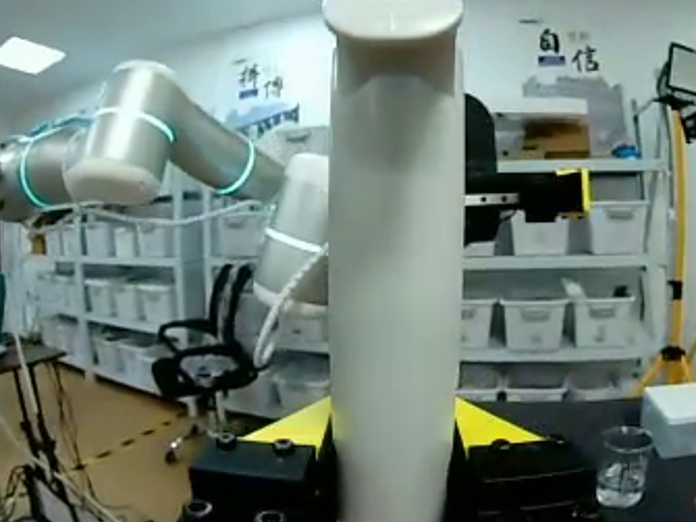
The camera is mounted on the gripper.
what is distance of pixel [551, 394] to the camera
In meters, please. The z-distance from the camera to pixel [551, 394] is 1.82 m.
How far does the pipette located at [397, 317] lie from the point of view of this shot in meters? From the look of it, the pipette located at [397, 317] is 0.07 m from the camera.
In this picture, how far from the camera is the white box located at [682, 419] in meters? From the lens, the white box located at [682, 419] is about 0.43 m away.
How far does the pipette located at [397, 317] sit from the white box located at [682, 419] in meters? The real-world distance between the white box located at [682, 419] and the pipette located at [397, 317] is approximately 0.59 m.
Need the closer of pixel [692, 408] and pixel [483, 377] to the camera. Looking at pixel [692, 408] and pixel [483, 377], the camera sits closer to pixel [692, 408].
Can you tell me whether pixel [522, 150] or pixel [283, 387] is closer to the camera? Of pixel [522, 150] and pixel [283, 387], the one in front from the camera's view is pixel [522, 150].
